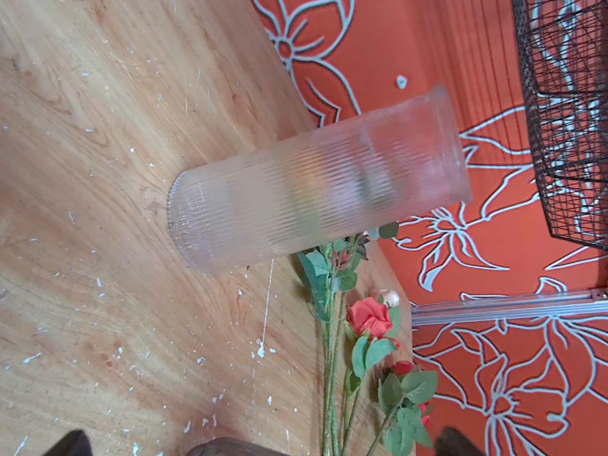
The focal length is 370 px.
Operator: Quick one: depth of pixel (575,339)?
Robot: It's roughly 82.1 cm from the lens.
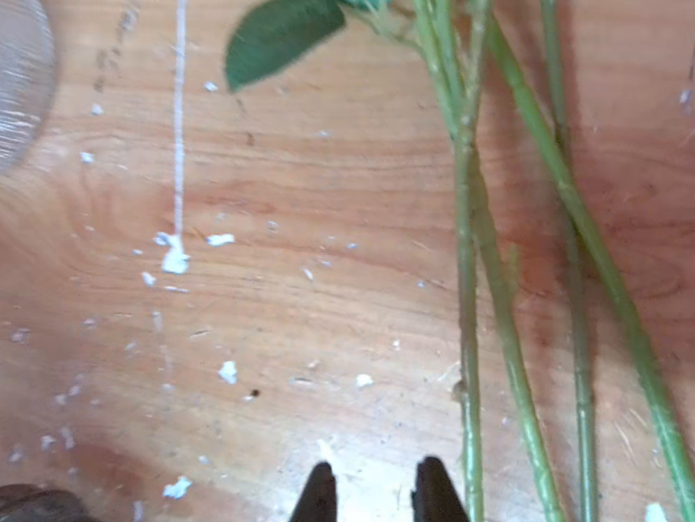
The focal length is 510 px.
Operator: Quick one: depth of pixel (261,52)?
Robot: It's roughly 13.6 cm from the lens.
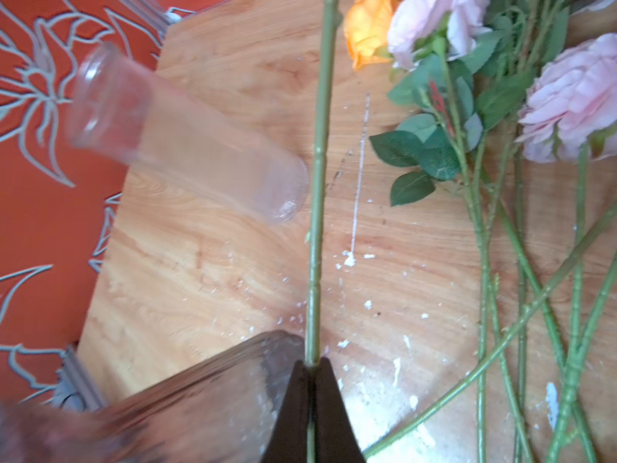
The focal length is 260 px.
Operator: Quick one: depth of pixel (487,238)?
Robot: It's roughly 18.7 cm from the lens.
